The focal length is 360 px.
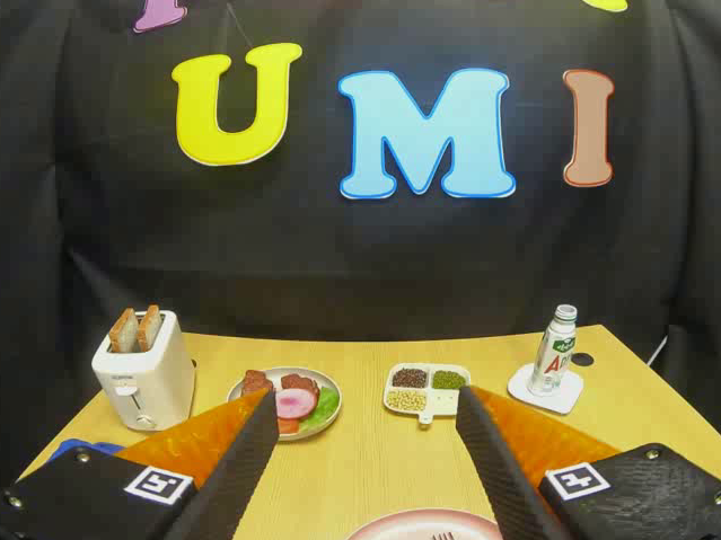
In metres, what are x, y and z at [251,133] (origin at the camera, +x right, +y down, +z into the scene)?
(-0.203, -0.282, 0.599)

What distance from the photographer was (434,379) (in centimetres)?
64.0

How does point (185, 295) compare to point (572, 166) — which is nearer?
point (572, 166)

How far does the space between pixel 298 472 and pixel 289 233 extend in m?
0.482

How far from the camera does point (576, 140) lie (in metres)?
0.623

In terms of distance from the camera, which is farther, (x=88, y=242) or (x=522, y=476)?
(x=88, y=242)

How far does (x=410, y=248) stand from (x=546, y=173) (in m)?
0.340

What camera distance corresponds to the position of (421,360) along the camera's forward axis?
0.730 metres

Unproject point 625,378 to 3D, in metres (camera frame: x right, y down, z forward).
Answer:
(0.567, 0.288, 0.596)

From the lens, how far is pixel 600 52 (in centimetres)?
53.3

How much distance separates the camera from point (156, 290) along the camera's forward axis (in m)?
0.722

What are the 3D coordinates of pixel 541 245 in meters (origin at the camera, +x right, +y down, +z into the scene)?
(0.391, -0.055, 0.718)

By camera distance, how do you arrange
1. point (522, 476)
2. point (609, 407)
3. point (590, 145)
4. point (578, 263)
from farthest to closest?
point (578, 263), point (590, 145), point (609, 407), point (522, 476)

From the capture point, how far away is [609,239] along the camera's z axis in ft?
2.356

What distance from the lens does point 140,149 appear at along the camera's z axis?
1.958ft

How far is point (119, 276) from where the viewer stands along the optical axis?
27.80 inches

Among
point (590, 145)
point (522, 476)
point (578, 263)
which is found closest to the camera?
point (522, 476)

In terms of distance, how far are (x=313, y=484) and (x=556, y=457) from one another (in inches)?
17.02

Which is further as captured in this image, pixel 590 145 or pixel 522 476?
pixel 590 145

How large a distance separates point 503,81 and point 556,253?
0.440 m

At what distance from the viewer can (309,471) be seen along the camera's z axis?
1.388ft

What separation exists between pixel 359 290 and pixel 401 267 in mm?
99

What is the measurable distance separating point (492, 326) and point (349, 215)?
437mm
